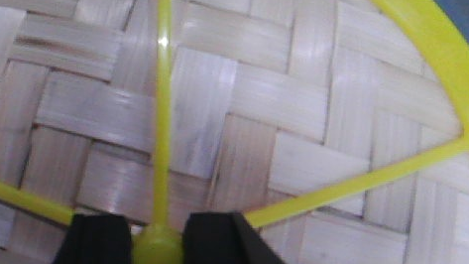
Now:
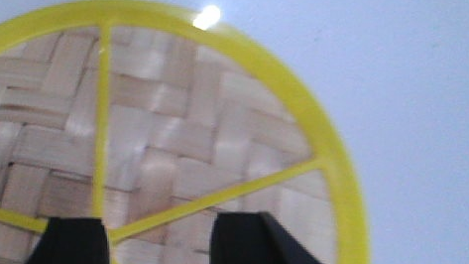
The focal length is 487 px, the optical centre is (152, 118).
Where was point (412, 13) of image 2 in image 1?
out of view
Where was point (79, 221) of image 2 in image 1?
on the gripper
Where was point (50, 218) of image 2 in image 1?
on the gripper
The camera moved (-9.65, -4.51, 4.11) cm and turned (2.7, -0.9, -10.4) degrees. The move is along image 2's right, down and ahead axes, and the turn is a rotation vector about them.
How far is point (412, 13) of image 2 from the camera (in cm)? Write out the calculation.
In image 1: out of view, so can't triangulate
Estimated depth ≈ 35.9 cm
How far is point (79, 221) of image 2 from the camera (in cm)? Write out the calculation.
In image 1: it moves with the camera, so can't triangulate
Estimated depth ≈ 10.9 cm
